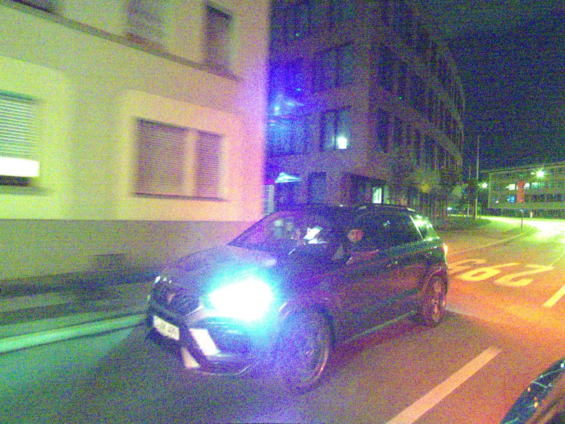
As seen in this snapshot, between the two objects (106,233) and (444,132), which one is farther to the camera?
(444,132)

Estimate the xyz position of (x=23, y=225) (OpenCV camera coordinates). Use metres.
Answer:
(-4.61, 0.24, 5.97)

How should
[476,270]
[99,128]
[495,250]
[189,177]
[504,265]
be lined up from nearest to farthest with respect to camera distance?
[99,128]
[189,177]
[476,270]
[504,265]
[495,250]

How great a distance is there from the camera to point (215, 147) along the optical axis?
904 centimetres

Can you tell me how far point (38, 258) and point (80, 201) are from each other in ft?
4.04

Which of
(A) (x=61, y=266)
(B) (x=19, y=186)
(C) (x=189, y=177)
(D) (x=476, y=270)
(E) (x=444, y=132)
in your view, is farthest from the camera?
(E) (x=444, y=132)

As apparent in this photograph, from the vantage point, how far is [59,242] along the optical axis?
6354 millimetres

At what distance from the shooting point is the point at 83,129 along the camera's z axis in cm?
666

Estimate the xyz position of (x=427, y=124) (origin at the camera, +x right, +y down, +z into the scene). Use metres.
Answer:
(12.54, -7.34, 31.20)

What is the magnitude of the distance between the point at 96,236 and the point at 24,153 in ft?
6.34

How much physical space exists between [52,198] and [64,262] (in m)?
1.19

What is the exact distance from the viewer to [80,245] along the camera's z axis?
21.7 ft

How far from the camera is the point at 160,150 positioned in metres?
8.01

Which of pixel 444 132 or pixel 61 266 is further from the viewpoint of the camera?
pixel 444 132

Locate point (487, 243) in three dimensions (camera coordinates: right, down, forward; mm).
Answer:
(8525, 1257, 15206)

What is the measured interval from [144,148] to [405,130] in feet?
78.1

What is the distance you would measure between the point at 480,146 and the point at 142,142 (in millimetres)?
44562

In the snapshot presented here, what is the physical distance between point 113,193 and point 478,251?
12.3m

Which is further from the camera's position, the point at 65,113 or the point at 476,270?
the point at 476,270

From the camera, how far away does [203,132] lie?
8.81m

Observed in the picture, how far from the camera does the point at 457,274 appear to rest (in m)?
8.63

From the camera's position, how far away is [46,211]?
6.29 metres

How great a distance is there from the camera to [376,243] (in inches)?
163
